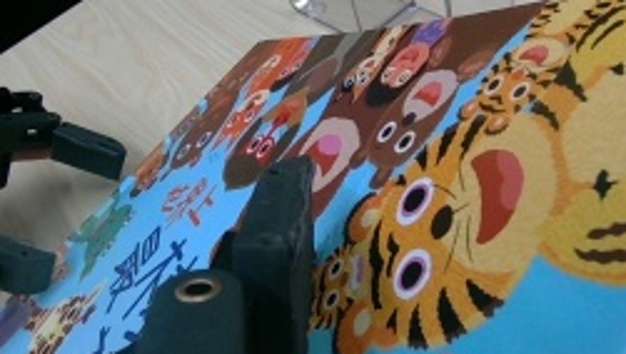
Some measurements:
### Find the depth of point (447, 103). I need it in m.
0.114 metres

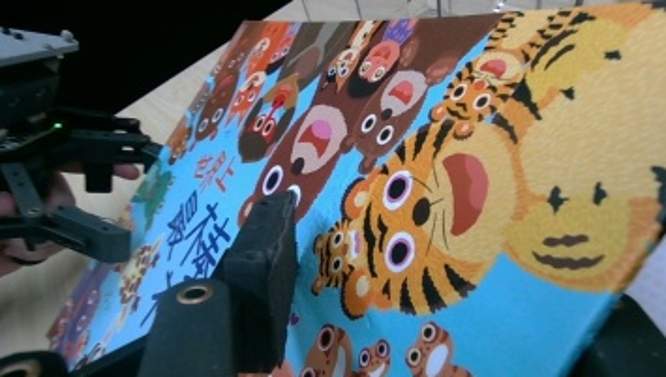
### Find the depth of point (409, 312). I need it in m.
0.076 metres

